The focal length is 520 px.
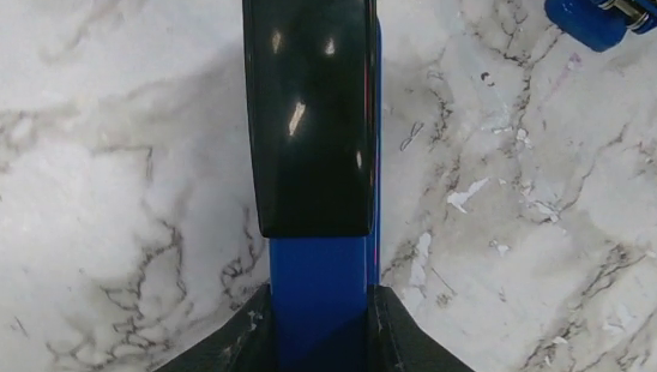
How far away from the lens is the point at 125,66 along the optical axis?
0.540ft

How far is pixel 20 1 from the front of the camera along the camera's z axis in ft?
0.52

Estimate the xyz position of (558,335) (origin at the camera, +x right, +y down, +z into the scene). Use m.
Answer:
(0.095, 0.062, 0.206)

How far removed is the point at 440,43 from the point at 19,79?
0.441 feet

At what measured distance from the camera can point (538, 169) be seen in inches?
7.80

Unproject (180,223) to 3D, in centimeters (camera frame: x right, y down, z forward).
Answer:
(-4.8, 1.3, 17.1)

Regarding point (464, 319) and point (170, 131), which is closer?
point (170, 131)

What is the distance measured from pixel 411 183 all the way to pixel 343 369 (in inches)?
3.25

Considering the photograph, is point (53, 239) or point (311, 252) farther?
point (53, 239)

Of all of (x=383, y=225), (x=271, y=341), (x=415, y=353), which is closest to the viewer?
(x=415, y=353)

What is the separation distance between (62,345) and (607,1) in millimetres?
209

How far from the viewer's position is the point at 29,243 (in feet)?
0.53

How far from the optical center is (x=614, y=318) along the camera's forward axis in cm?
21.1

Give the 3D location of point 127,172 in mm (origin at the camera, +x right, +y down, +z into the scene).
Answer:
(-63, -4, 167)

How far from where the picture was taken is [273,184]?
0.369 feet

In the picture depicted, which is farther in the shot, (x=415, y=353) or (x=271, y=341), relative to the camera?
(x=271, y=341)

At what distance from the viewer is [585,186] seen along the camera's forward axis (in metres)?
0.20

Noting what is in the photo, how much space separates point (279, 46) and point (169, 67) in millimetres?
73

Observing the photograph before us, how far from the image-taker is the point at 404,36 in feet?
0.60

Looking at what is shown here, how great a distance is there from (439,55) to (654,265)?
0.13 meters

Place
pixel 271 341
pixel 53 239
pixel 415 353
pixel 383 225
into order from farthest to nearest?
1. pixel 383 225
2. pixel 53 239
3. pixel 271 341
4. pixel 415 353

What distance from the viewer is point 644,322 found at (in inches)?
8.46
